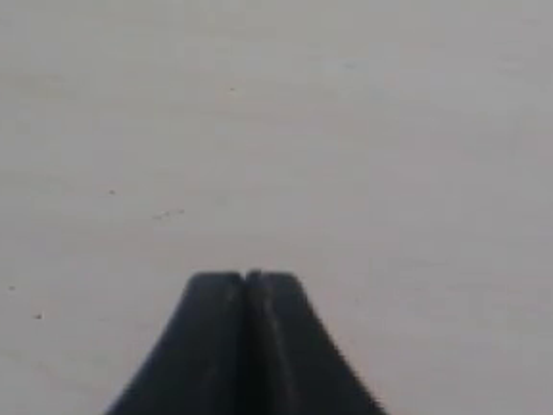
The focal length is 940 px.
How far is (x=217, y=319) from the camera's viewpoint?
4.05 inches

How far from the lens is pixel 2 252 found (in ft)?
1.172

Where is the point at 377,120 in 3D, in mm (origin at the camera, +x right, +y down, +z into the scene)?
(49, -42, 454)

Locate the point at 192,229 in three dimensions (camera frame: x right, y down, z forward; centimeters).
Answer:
(-3.4, 0.9, 38.1)

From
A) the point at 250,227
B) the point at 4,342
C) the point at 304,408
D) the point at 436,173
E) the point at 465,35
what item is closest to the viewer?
the point at 304,408

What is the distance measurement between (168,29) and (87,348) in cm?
20.9

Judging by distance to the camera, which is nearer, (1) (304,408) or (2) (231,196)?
(1) (304,408)

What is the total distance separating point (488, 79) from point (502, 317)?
0.167 meters

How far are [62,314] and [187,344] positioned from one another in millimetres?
254

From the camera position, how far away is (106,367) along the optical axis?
1.073ft

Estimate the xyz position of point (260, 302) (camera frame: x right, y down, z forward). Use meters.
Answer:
(-0.002, 0.011, 0.109)

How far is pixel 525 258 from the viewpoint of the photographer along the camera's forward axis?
0.398 meters

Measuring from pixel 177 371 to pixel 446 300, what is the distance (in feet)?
0.961

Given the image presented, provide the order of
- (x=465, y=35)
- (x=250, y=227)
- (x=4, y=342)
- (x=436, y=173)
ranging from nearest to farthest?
1. (x=4, y=342)
2. (x=250, y=227)
3. (x=436, y=173)
4. (x=465, y=35)

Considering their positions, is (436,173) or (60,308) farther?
(436,173)

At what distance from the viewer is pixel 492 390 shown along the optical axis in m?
0.346

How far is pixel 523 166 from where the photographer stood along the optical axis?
0.444m

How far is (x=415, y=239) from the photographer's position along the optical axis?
15.64 inches

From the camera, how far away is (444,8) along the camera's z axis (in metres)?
0.548

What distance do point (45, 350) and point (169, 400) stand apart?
253 millimetres

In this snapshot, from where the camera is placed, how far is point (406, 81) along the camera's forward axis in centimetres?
48.3

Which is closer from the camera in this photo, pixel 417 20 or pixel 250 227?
pixel 250 227

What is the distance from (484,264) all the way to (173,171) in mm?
134
